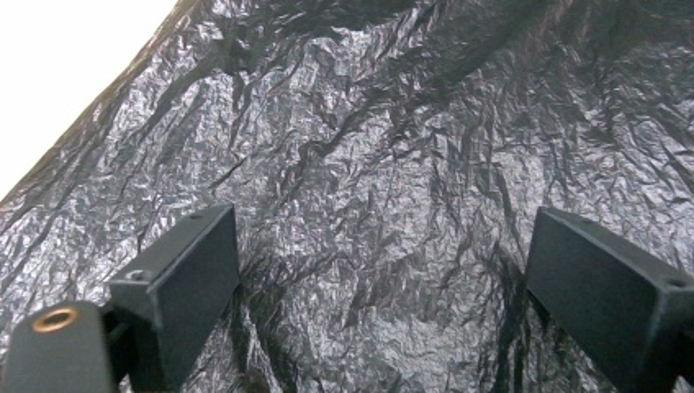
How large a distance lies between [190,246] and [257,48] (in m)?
0.104

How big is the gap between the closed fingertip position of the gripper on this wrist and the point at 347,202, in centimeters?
1.1

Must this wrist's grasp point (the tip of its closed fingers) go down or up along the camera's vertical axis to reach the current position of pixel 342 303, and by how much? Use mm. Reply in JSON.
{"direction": "down", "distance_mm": 21}

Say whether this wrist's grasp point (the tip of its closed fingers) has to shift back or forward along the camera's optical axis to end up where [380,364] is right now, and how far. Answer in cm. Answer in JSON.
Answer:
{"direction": "back", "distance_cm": 2.2}

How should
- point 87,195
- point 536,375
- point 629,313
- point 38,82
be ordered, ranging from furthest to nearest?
point 38,82
point 87,195
point 536,375
point 629,313

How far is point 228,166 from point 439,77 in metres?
0.086

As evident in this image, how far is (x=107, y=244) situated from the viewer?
95mm

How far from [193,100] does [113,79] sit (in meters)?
0.038

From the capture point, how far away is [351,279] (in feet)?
0.331

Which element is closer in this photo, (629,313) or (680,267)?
(629,313)

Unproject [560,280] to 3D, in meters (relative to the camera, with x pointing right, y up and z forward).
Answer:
(0.048, -0.018, 0.078)

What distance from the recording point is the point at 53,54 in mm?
147

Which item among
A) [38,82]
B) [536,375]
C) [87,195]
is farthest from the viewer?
[38,82]

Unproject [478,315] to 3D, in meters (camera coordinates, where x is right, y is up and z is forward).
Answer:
(0.036, -0.032, 0.096)

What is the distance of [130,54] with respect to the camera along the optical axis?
14.5 cm

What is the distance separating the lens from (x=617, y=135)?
0.406ft

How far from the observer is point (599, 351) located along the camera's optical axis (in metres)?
0.069

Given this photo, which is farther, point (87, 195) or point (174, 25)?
point (174, 25)

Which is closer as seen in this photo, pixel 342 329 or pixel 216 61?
pixel 342 329

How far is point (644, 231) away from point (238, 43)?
15.8 centimetres

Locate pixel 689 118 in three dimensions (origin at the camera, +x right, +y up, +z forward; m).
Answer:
(0.123, 0.028, 0.126)

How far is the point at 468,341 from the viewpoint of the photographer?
0.306 ft

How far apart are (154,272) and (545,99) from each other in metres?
0.139

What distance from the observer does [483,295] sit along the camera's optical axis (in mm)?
99

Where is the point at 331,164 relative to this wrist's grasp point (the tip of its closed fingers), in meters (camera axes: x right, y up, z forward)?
(-0.014, 0.019, 0.007)

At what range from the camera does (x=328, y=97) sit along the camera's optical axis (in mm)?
132
